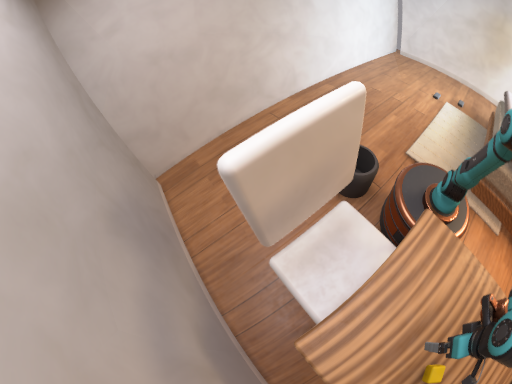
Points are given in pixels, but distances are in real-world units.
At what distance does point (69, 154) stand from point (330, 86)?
306.1cm

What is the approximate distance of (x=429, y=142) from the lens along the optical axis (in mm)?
1582

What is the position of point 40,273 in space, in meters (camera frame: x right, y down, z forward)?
(-0.513, 0.194, 0.260)

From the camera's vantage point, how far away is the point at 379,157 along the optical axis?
1.68m

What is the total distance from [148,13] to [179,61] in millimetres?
597

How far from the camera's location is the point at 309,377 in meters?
0.87

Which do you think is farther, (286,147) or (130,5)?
(130,5)

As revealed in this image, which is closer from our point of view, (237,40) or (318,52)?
(237,40)

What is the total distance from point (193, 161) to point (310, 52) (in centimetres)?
214.0

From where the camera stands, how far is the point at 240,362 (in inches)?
35.01

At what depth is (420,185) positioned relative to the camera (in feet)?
3.18

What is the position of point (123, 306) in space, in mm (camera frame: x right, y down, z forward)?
(-435, 376, 497)

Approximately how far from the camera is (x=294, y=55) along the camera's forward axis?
2198 millimetres

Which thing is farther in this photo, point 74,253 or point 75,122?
point 75,122

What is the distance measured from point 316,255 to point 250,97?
6.760 feet

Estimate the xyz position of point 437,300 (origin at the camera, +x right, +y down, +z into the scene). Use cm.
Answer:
(60.9, 36.4, 42.0)

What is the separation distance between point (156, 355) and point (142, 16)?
224.0 cm

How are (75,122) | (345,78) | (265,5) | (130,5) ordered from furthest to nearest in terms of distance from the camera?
(345,78) > (265,5) > (130,5) > (75,122)

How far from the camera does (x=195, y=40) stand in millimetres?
1524

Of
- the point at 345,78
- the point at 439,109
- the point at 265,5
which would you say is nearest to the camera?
the point at 265,5

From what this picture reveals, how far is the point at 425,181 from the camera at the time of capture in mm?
971

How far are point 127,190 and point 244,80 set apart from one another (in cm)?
174.5

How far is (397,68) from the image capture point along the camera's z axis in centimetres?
265.9
